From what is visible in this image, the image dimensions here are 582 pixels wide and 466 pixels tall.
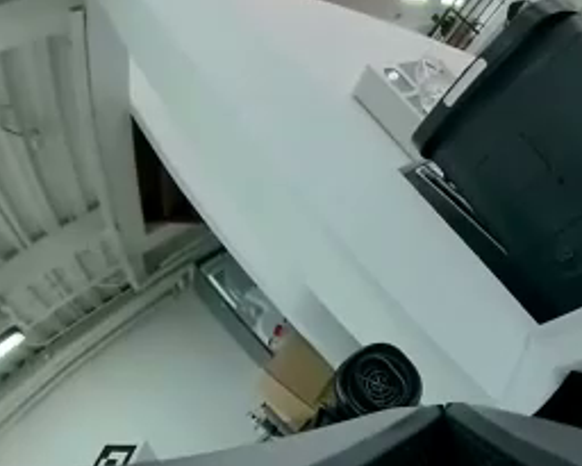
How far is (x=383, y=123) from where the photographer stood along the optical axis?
2.42 meters

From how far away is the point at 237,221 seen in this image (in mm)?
1741

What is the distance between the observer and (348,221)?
0.63 meters

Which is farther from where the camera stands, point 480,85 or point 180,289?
point 180,289

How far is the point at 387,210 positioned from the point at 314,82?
0.36 m

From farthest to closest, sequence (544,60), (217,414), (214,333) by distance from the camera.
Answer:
1. (214,333)
2. (217,414)
3. (544,60)

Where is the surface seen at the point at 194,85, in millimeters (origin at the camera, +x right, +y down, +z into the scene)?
(-219, -307, 759)

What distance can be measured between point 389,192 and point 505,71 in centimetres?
38.5

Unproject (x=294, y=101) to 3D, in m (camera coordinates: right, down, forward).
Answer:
(-0.004, -0.282, 0.753)

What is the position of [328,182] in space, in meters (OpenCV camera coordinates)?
(0.068, -0.095, 0.665)

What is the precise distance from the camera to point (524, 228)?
71.6 centimetres

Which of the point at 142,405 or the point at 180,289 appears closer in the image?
the point at 142,405

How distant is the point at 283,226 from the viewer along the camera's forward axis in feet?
2.43

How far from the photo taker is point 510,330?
1.950 feet

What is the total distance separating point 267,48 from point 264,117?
0.24 metres

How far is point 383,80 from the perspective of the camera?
225.7cm

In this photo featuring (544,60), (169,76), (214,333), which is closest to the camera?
(544,60)

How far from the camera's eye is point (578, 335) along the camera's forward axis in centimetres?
45.2

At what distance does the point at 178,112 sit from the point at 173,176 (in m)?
1.03

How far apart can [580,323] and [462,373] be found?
0.25 meters

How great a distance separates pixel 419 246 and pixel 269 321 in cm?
197.3

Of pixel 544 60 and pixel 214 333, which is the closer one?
pixel 544 60

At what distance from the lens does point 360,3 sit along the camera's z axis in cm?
457.0
